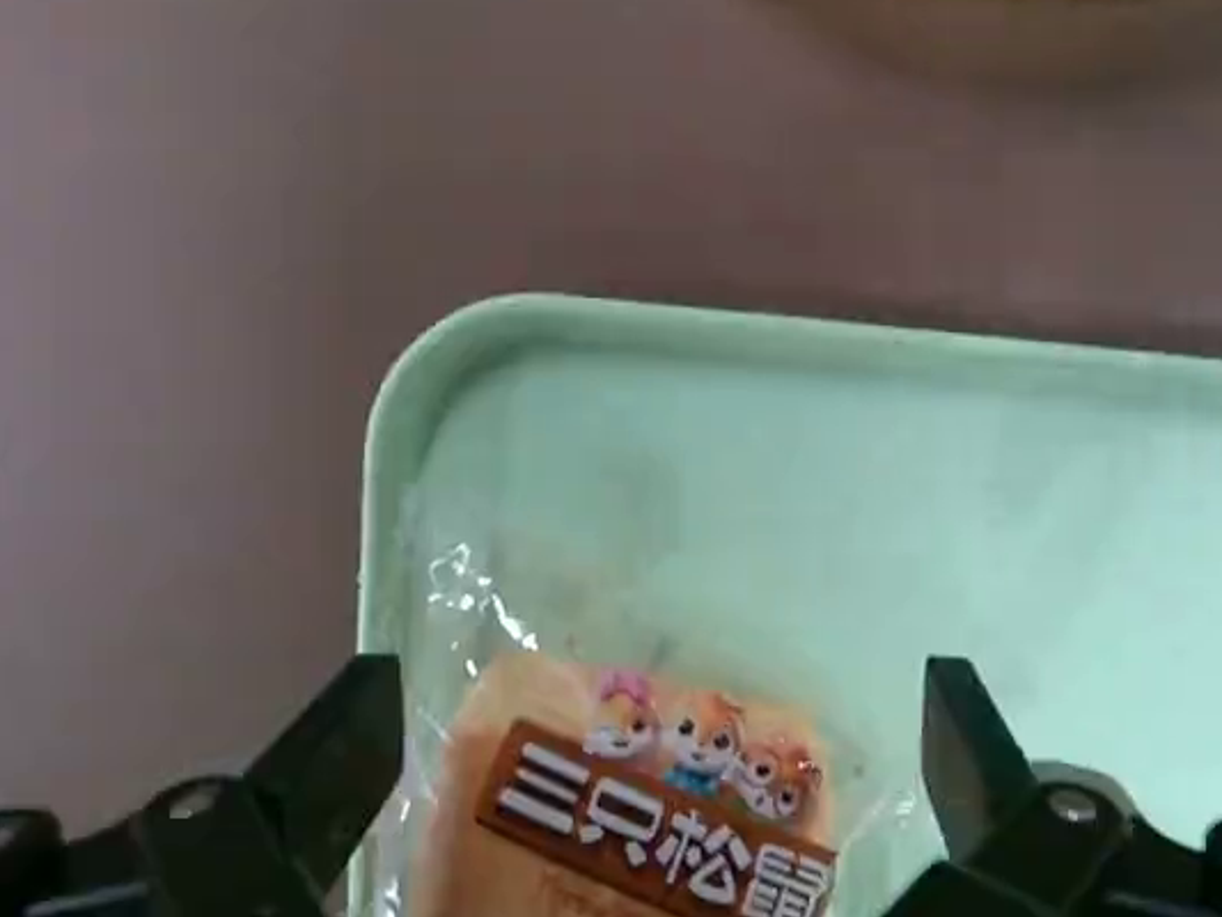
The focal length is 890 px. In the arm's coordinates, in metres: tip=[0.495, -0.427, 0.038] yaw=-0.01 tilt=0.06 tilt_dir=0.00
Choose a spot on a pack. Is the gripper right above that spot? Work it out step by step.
Pack: pixel (654, 803)
Going straight down, the gripper lands at: (667, 670)
Error right in the image ≈ -0.002 m
Error up in the image ≈ -0.017 m
Image right, in the arm's axes = (cos(yaw), sin(yaw)) = (cos(-0.01), sin(-0.01)) = (1.000, -0.010)
Image up, in the arm's axes = (-sin(yaw), cos(yaw)) = (0.010, 1.000)
Move = error right · image right + error up · image up = -0.002 · (1.000, -0.010) + (-0.017) · (0.010, 1.000) = (-0.002, -0.017) m
Goal = tip + move = (0.495, -0.427) + (-0.002, -0.017) = (0.493, -0.444) m
Distance to move = √((-0.002)² + (-0.017)²) = 0.017 m
Lined up (within 0.02 m)? 0.017 < 0.02, so yes
